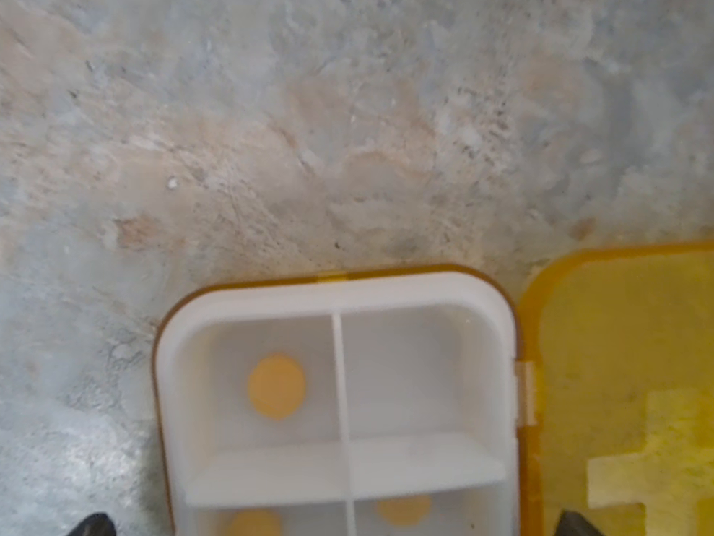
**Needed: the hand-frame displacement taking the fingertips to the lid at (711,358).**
That's 84 mm right, 22 mm up and 24 mm forward.

